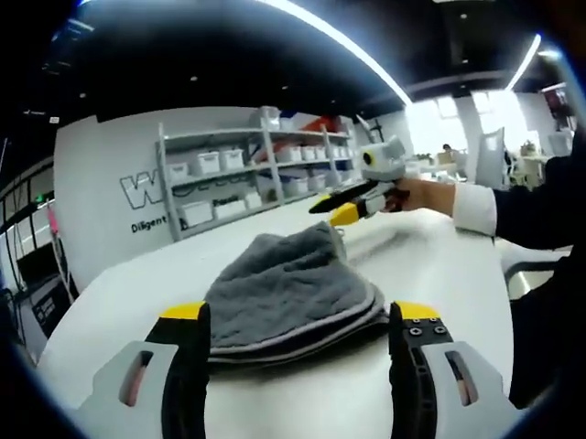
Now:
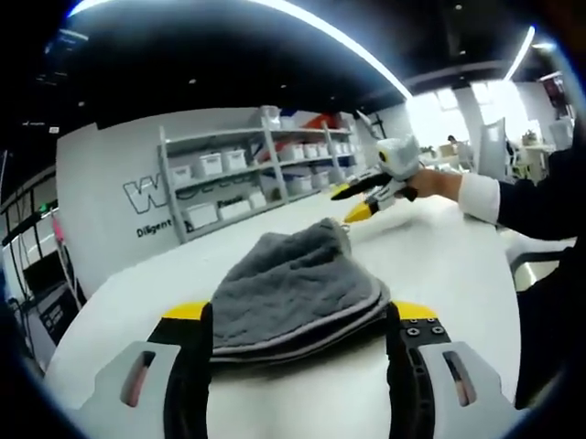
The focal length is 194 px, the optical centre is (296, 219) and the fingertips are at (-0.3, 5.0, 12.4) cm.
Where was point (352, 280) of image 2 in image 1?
[347, 284]
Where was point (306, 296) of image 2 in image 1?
[299, 299]
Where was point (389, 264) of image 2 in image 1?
[384, 270]
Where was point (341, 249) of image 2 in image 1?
[336, 253]
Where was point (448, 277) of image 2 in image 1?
[441, 284]
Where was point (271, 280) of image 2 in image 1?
[265, 281]
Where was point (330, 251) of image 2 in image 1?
[325, 256]
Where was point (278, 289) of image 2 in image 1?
[273, 291]
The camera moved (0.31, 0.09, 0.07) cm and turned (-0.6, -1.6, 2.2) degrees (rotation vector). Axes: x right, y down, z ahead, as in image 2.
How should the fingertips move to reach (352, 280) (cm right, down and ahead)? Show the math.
Match in image 1: (347, 284)
Lens distortion: small
Corrected for the turn = (347, 284) rotated by (0.6, 1.6, -2.2) degrees = (355, 280)
Shift in x = 355 - 352 = 3 px, too small to triangulate
Depth by eye ≈ 16.5 cm
Right of the camera ≈ 5.1 cm
Down from the camera ≈ 5.6 cm
From the fingertips = (right, down, depth) - fingertips = (5.1, 5.6, 16.5) - (-0.3, 5.0, 12.4) = (5.4, 0.6, 4.1) cm
Between the fingers? no
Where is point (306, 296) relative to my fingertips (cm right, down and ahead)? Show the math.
Match in image 1: (299, 299)
Lens distortion: small
Corrected for the turn = (299, 299) rotated by (0.6, 1.6, -2.2) degrees = (307, 296)
Shift in x = 307 - 306 = 1 px, too small to triangulate
Depth by eye ≈ 16.5 cm
Right of the camera ≈ 0.9 cm
Down from the camera ≈ 7.0 cm
From the fingertips = (right, down, depth) - fingertips = (0.9, 7.0, 16.5) - (-0.3, 5.0, 12.4) = (1.2, 2.0, 4.1) cm
Between the fingers? no
